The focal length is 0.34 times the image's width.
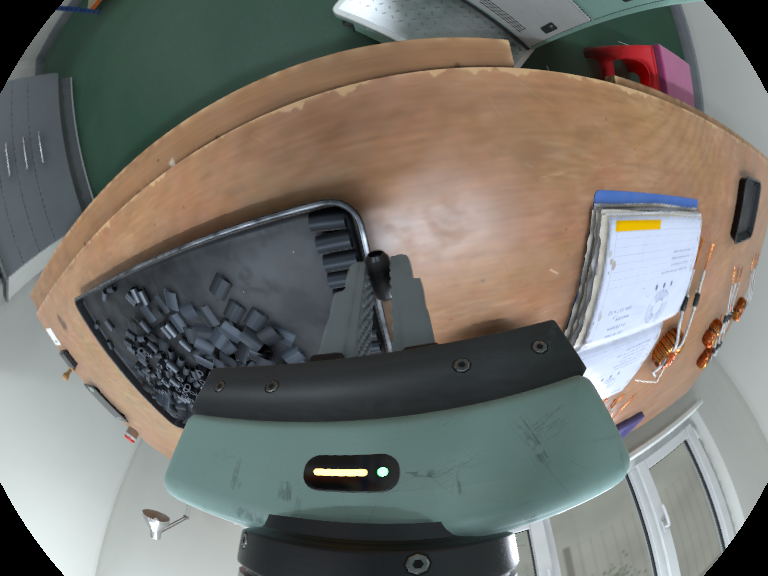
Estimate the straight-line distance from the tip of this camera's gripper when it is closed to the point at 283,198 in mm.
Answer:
119

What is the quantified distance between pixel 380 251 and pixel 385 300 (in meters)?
0.028

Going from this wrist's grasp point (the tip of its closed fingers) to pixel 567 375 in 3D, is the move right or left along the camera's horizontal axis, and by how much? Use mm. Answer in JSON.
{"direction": "right", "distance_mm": 43}

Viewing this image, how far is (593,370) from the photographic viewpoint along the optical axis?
1.027 feet

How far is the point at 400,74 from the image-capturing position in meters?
0.148

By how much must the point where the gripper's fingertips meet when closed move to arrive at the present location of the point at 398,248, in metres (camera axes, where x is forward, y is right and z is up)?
(0.075, 0.014, 0.026)

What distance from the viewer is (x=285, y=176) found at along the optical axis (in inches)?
7.52

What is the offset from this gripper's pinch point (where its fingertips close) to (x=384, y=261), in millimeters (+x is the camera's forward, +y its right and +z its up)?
(-17, 2, 5)

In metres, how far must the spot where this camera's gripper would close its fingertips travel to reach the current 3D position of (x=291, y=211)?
0.090

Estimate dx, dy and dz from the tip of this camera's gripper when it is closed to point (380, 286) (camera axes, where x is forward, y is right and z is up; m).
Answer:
(-0.010, -0.001, -0.008)

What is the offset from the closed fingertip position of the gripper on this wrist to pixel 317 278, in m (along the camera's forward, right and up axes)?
(0.087, -0.062, 0.000)

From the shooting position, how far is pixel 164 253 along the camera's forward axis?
19.7cm

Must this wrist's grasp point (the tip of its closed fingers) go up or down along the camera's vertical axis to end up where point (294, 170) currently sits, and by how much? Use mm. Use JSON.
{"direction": "up", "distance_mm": 87}

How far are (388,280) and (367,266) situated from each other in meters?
0.014

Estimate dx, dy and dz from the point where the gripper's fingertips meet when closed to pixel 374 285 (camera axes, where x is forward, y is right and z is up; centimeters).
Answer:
(-0.9, -0.4, -0.7)

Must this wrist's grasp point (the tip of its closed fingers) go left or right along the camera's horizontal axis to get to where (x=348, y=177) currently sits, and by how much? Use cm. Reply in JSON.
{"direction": "left", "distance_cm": 2.7}

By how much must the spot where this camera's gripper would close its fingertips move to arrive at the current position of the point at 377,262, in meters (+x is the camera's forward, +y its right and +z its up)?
(-0.018, -0.002, 0.005)

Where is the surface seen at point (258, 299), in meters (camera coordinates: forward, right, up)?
(0.253, -0.133, -0.012)

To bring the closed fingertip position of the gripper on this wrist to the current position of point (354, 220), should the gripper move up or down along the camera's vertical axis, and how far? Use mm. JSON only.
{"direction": "up", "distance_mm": 44}
